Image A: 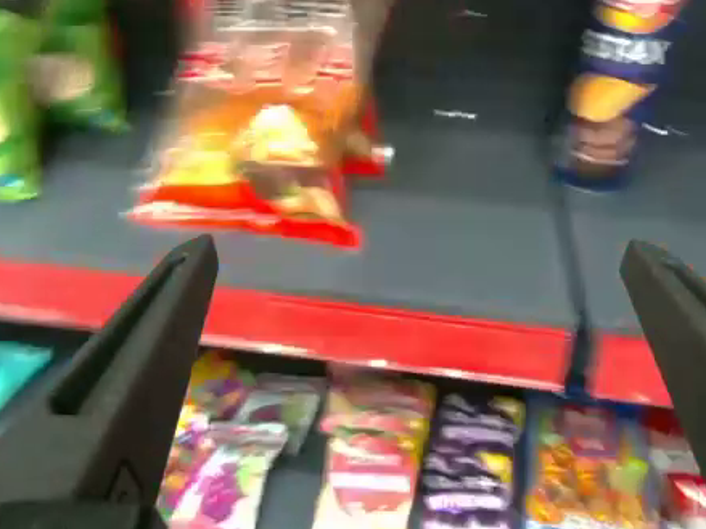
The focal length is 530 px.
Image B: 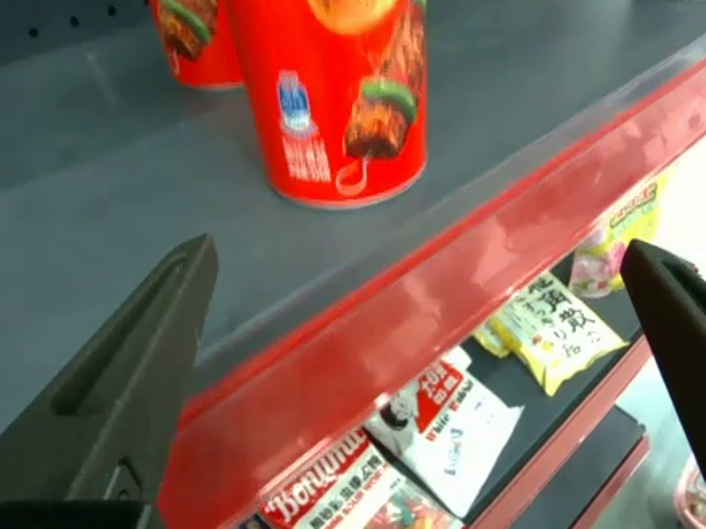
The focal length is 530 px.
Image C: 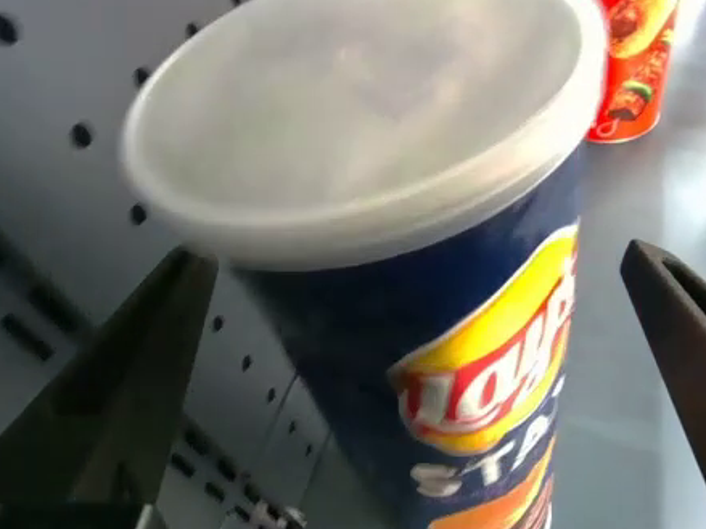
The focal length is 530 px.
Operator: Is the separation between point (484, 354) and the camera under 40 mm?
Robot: No
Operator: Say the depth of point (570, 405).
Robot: About 251 mm
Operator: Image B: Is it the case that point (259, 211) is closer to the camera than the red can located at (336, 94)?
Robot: No
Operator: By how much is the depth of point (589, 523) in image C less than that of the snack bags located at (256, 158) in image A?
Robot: 186 mm
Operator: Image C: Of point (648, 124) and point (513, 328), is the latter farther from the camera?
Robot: No
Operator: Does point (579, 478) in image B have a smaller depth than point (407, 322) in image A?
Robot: No
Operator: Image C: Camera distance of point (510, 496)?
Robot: About 129 mm
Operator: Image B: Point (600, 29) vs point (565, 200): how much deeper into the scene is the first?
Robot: About 87 mm
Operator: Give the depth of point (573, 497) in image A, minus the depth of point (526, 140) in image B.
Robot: 396 mm
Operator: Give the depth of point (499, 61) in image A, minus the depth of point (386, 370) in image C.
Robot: 436 mm
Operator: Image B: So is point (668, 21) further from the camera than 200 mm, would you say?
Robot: Yes
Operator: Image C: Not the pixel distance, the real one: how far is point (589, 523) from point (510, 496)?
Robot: About 116 mm
